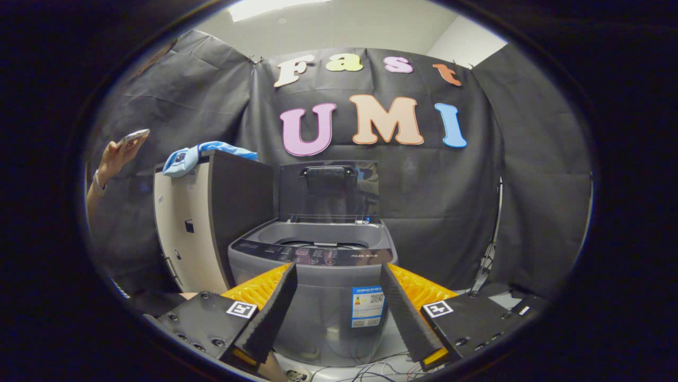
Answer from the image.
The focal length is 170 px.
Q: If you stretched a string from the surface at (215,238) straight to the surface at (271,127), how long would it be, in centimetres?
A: 77.6
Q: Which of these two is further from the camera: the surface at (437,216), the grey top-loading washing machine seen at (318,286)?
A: surface at (437,216)
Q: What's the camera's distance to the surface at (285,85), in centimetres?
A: 79.7
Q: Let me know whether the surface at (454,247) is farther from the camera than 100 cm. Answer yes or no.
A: No
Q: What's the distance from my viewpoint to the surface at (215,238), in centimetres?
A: 28.8
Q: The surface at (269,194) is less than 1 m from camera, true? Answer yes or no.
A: Yes
